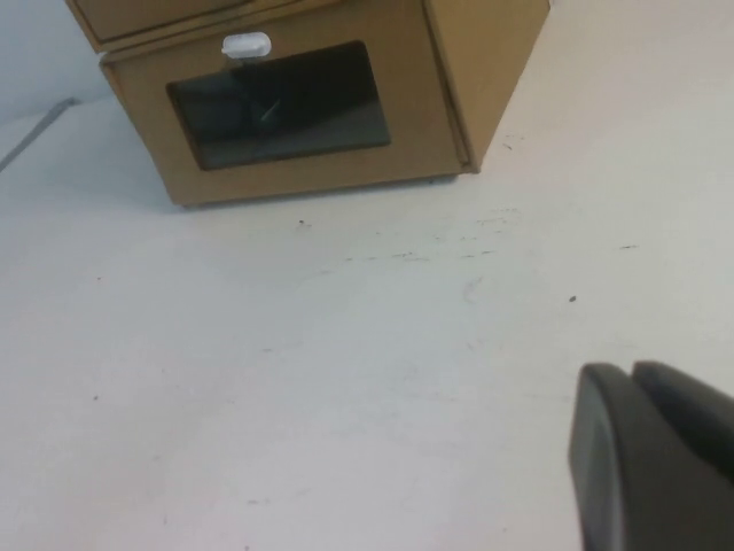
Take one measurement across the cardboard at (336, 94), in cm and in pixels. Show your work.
Physical size ≈ 32.7 cm
Edge pixels: (132, 120), (521, 72)
Size in the image = √((521 - 132)² + (120 - 72)²) = 392 px
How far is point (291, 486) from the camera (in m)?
0.330
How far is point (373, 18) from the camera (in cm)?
44.7
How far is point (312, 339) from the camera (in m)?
0.414
